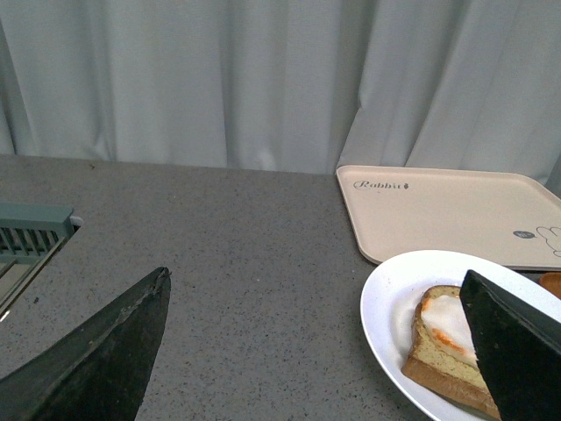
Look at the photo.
plate (x, y): (x=385, y=303)
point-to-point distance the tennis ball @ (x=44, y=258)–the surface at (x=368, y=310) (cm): no tennis ball visible
